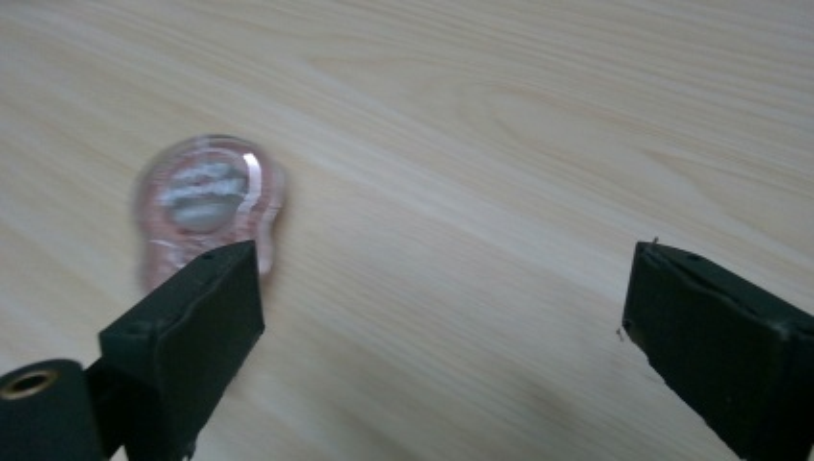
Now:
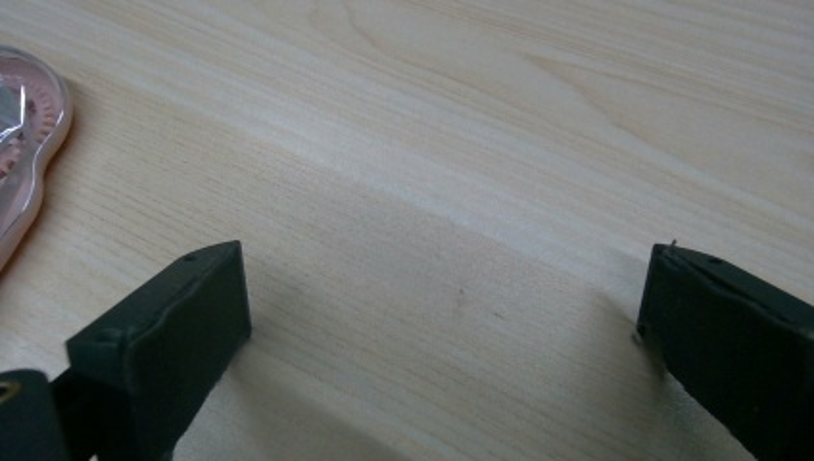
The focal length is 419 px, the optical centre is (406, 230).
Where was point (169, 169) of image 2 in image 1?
[361, 238]
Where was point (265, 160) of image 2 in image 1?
[438, 234]
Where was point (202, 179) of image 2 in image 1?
[388, 248]
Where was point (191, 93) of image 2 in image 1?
[368, 173]
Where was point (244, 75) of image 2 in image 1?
[410, 160]
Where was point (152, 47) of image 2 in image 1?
[330, 132]
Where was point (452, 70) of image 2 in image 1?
[583, 161]
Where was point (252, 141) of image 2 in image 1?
[425, 217]
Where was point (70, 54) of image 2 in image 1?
[266, 136]
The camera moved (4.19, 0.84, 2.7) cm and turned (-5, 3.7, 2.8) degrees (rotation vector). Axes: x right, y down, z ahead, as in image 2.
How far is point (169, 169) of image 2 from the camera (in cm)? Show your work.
In image 1: (361, 238)
Lens distortion: small
With the camera's turn undone = (361, 238) rotated by (5, -3.7, -2.8) degrees = (333, 204)
Parallax in x = 333 - 169 = 164 px
Pixels from centre = 333 - 406 = -73 px
Depth = (focal length · move right - pixels from centre · move ahead) / parallax = (419 · 4.19 - (-73) · 2.7) / 164 = (1755.61 - (-197.1)) / 164 = 1952.71 / 164 = 11.9 cm
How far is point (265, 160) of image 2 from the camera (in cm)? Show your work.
In image 1: (438, 234)
Lens distortion: small
With the camera's turn undone = (438, 234) rotated by (5, -3.7, -2.8) degrees = (410, 197)
Parallax in x = 410 - 265 = 145 px
Pixels from centre = 410 - 406 = 4 px
Depth = (focal length · move right - pixels from centre · move ahead) / parallax = (419 · 4.19 - 4 · 2.7) / 145 = (1755.61 - 10.8) / 145 = 1744.81 / 145 = 12.0 cm
